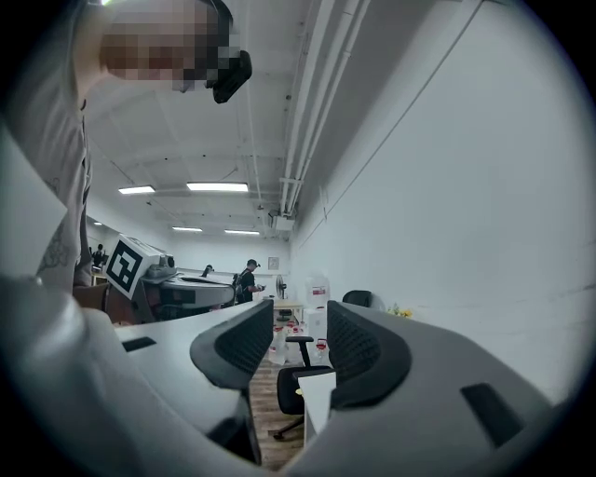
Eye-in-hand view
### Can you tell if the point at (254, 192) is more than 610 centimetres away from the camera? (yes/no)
No

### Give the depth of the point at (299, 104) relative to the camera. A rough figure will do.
The depth is 102 centimetres.

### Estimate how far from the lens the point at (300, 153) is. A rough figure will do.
173 centimetres or so.

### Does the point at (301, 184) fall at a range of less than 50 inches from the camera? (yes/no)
No

